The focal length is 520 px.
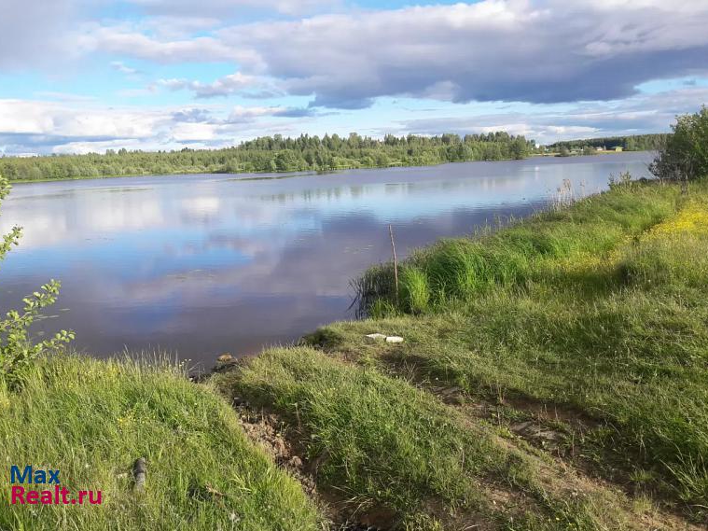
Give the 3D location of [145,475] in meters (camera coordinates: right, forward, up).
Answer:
(-1.60, 4.01, -1.61)

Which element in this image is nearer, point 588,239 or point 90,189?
point 588,239

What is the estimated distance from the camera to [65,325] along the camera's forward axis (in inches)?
508

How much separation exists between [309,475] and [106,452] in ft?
5.64

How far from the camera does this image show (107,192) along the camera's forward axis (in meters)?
61.0

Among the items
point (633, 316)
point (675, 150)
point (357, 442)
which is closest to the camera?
point (357, 442)

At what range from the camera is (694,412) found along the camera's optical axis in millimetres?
4707

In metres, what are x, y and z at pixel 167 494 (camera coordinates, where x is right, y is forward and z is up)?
(-1.38, 3.86, -1.69)

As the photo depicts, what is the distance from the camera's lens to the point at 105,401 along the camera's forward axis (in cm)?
513

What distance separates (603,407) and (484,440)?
4.66 ft

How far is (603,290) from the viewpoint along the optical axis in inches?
374

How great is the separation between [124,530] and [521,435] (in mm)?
3468

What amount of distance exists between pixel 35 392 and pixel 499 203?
3001 centimetres

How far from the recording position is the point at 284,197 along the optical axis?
44353 millimetres

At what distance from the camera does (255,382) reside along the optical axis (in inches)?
250

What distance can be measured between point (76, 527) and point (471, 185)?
47105 mm

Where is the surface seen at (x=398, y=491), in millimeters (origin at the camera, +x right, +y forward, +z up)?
(355, 4174, -1793)

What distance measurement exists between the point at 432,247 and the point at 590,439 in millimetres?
10630

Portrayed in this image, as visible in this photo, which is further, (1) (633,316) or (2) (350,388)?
(1) (633,316)

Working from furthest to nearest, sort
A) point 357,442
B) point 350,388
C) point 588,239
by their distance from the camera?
point 588,239
point 350,388
point 357,442

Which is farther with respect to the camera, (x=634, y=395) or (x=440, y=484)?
(x=634, y=395)

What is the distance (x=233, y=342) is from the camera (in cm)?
1168

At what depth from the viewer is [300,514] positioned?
382 cm
